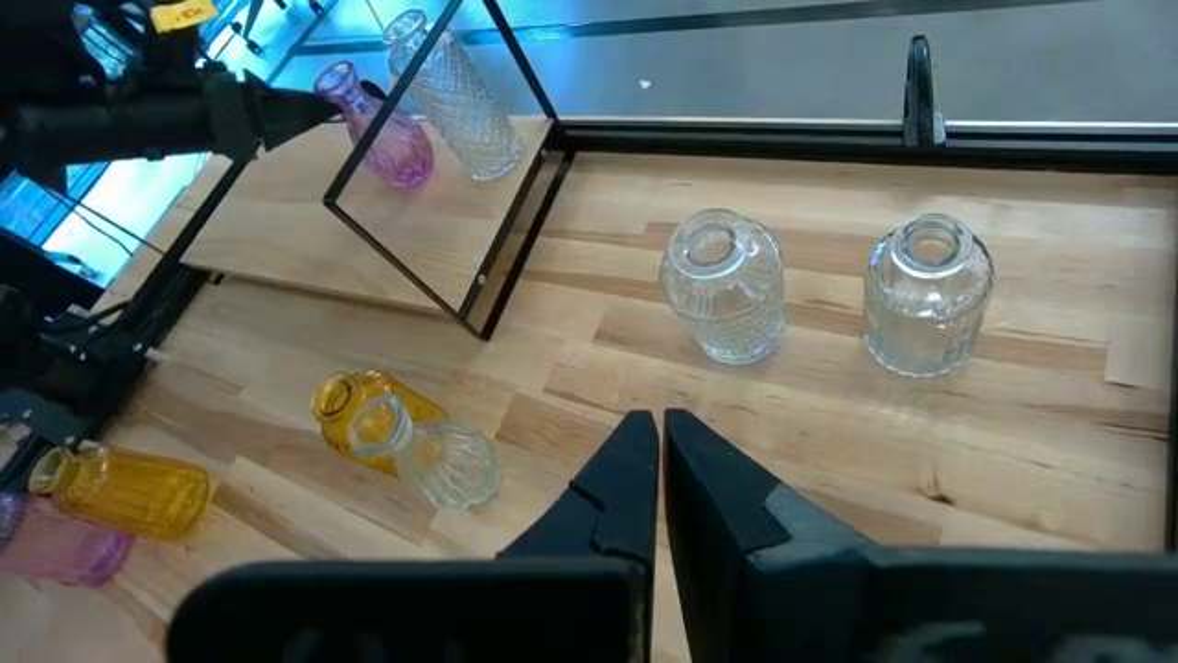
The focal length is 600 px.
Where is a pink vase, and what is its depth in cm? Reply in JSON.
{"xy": [398, 157], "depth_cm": 50.5}
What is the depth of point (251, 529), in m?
0.482
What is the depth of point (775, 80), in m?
1.698
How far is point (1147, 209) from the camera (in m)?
0.349
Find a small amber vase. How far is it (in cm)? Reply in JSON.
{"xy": [133, 490], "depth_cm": 46.5}
